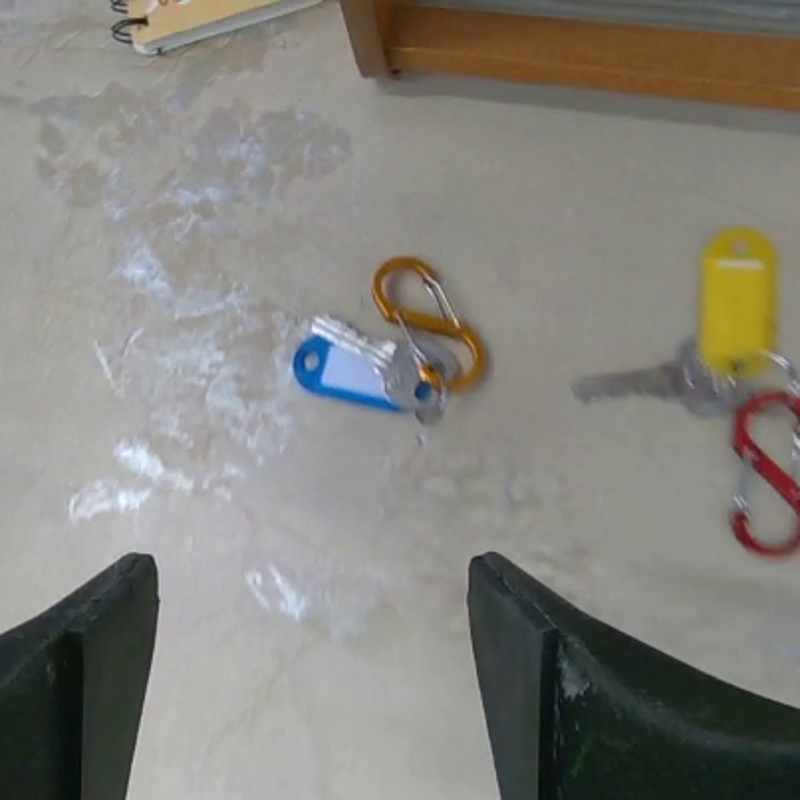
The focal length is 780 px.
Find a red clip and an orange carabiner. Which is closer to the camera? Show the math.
Red clip: at (791, 485), depth ≈ 23.6 cm
Orange carabiner: at (447, 326), depth ≈ 26.3 cm
Depths: 23.6 < 26.3
Answer: red clip
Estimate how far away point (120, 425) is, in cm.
29.1
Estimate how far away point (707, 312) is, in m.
0.248
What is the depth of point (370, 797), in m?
0.261
